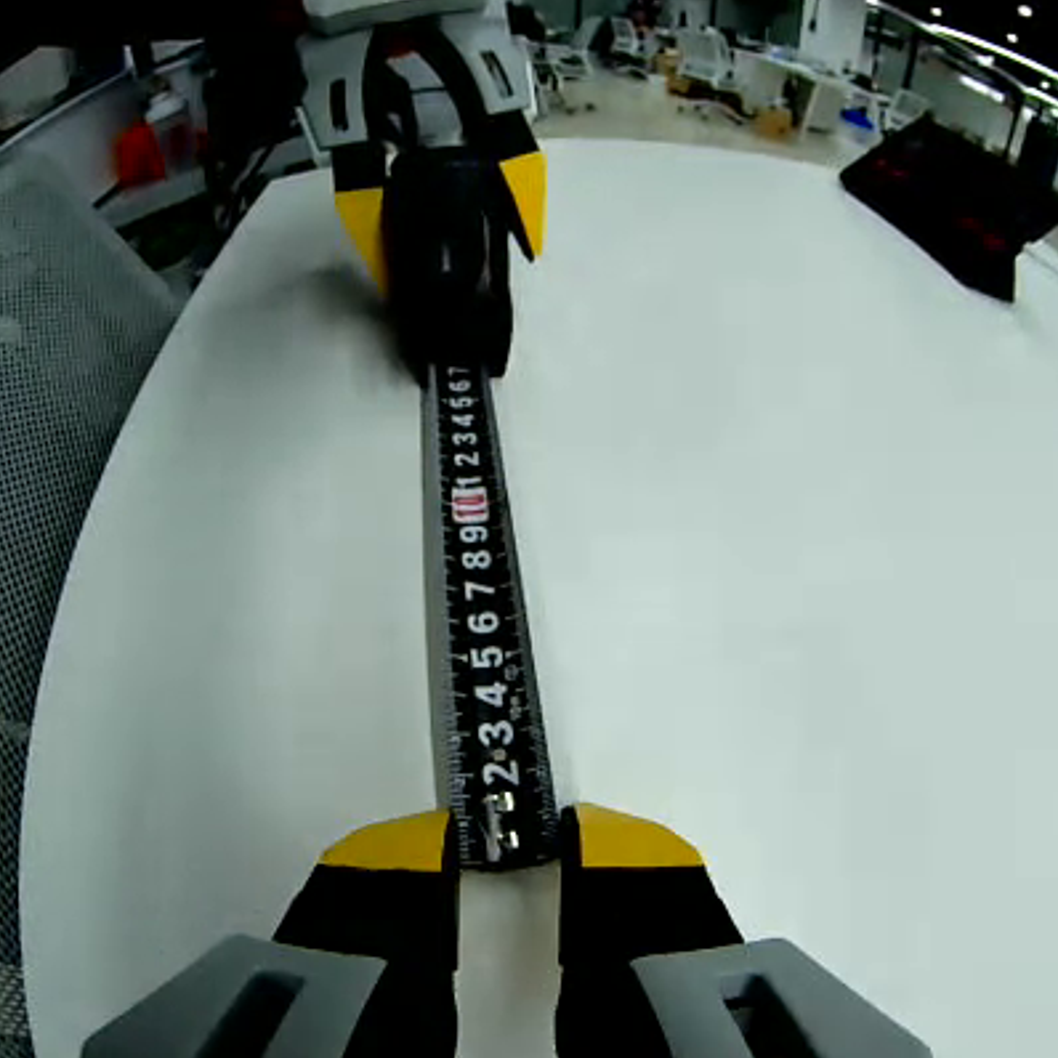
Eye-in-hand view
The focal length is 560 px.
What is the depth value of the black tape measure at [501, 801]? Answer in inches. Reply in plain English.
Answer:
The black tape measure at [501, 801] lies at roughly 4.6 inches from the camera.
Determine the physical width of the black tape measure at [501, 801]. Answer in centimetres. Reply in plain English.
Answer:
The width across the black tape measure at [501, 801] works out to 2.5 centimetres.
